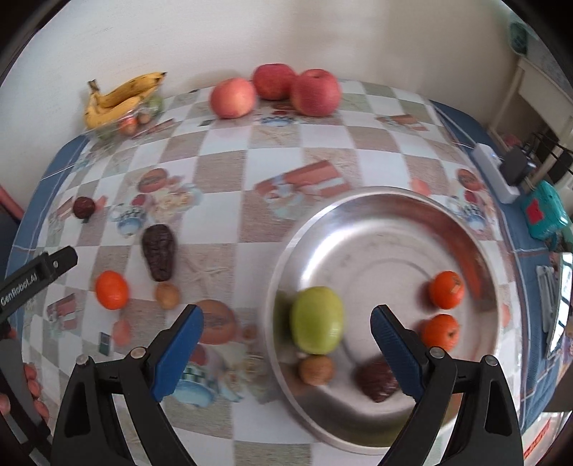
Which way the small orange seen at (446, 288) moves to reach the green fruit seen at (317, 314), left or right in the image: left.
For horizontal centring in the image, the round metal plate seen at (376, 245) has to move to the left.
